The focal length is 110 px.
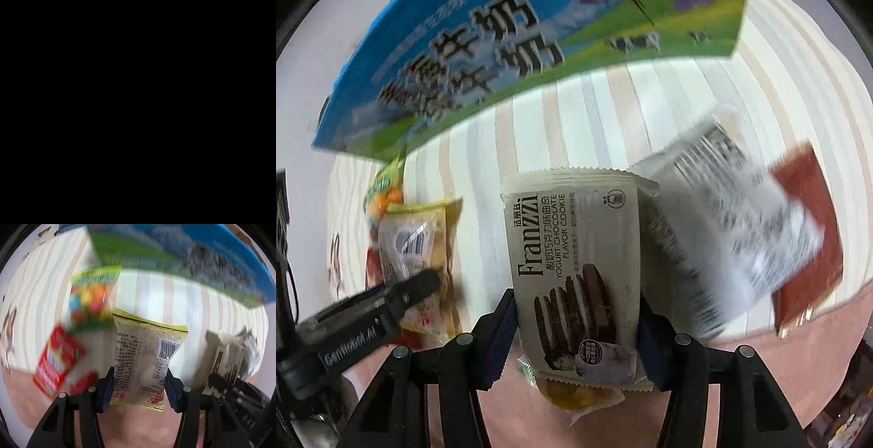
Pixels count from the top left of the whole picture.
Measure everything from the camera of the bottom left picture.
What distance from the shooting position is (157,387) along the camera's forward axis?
3.91 inches

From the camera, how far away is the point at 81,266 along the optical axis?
0.121 m

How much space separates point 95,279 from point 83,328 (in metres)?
0.067

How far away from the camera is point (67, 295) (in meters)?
0.124

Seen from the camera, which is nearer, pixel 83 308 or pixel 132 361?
pixel 132 361

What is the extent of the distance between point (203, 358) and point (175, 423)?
12.9 centimetres

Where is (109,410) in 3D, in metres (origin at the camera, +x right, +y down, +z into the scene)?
(-0.046, 0.110, 0.135)

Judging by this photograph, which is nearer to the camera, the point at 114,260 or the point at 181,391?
the point at 181,391

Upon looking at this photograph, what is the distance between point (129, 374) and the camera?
0.314ft

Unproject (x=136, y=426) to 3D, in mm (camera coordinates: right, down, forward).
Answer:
(-4, 149, 140)

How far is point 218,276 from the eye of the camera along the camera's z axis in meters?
0.092

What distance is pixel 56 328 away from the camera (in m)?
0.124

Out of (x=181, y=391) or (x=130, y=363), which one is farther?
(x=130, y=363)

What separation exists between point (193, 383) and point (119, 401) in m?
0.113

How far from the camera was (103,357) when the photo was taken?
129mm

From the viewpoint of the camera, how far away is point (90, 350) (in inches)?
5.03
